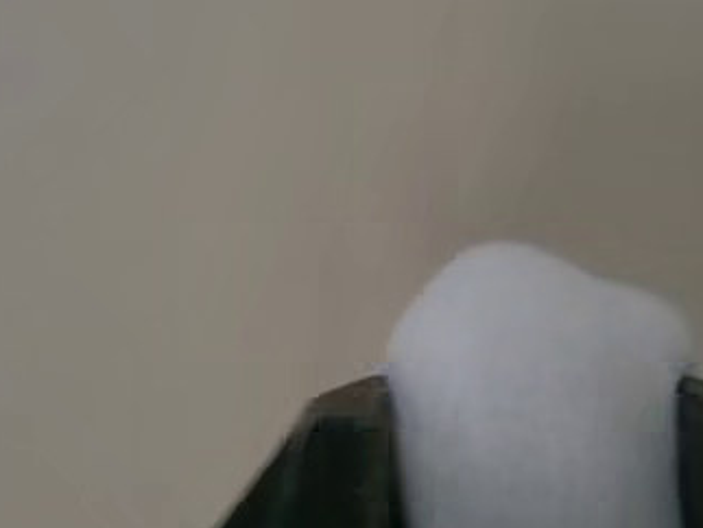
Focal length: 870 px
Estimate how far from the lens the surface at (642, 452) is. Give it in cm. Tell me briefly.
Maybe 7.9 cm.

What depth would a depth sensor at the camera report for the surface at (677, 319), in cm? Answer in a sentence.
Its depth is about 8.9 cm.

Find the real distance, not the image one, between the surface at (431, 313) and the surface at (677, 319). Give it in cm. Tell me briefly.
Around 2.6 cm.

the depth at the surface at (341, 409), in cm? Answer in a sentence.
It's about 7.7 cm away.

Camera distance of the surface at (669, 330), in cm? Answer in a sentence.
It's roughly 9.1 cm from the lens.

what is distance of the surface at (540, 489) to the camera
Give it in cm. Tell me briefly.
Roughly 7.6 cm.

